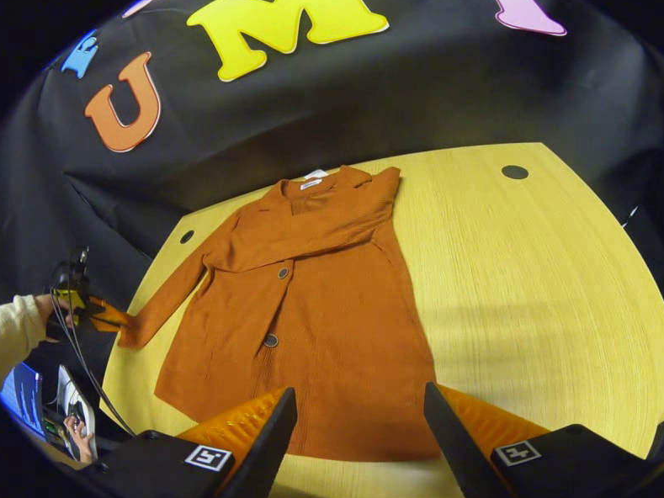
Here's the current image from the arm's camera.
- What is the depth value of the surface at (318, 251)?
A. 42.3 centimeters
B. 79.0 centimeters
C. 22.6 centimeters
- A
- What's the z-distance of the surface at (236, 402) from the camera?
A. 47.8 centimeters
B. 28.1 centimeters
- B
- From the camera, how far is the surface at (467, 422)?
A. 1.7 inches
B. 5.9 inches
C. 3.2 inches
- C
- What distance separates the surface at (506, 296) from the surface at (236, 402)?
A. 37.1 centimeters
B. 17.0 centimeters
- A
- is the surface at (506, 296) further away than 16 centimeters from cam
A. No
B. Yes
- B
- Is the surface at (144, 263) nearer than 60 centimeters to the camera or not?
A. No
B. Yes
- A
